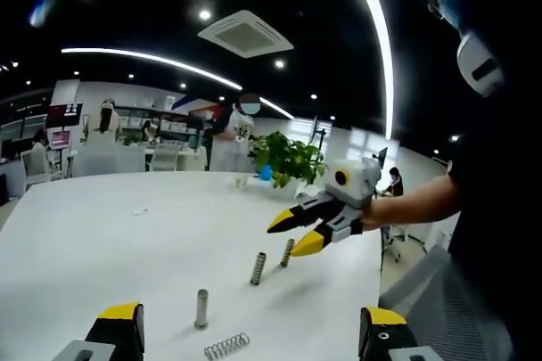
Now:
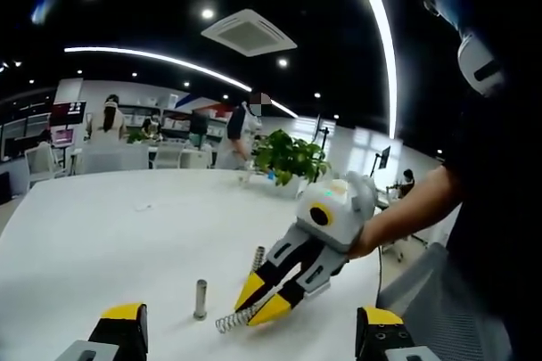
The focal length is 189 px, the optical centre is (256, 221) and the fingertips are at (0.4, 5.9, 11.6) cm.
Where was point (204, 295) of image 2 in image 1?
[205, 305]
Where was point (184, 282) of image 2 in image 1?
[183, 290]
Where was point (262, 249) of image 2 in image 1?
[263, 255]
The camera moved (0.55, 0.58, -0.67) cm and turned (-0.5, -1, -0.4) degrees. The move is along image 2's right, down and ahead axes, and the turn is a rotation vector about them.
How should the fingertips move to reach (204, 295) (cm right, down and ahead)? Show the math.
Match in image 1: (205, 305)
Lens distortion: small
Corrected for the turn = (205, 305) rotated by (0.5, 1, 0.4) degrees = (208, 302)
Parallax in y = 302 - 295 = 7 px, too small to triangulate
Depth by eye ≈ 18.9 cm
Right of the camera ≈ -5.6 cm
Down from the camera ≈ 8.1 cm
From the fingertips = (right, down, depth) - fingertips = (-5.6, 8.1, 18.9) - (0.4, 5.9, 11.6) = (-6.0, 2.2, 7.3) cm
If I closed now, would that point be between the fingertips? no
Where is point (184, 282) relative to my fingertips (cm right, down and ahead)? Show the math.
Match in image 1: (183, 290)
Lens distortion: small
Corrected for the turn = (183, 290) rotated by (0.5, 1, 0.4) degrees = (187, 287)
Parallax in y = 287 - 282 = 5 px, too small to triangulate
Depth by eye ≈ 25.4 cm
Right of the camera ≈ -10.7 cm
Down from the camera ≈ 9.0 cm
From the fingertips = (right, down, depth) - fingertips = (-10.7, 9.0, 25.4) - (0.4, 5.9, 11.6) = (-11.1, 3.1, 13.8) cm
If I closed now, would that point be between the fingertips? no
